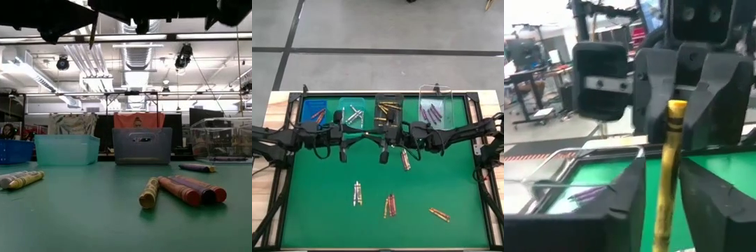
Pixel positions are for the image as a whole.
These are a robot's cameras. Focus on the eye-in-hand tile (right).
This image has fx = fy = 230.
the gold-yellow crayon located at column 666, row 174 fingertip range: 0.5 cm
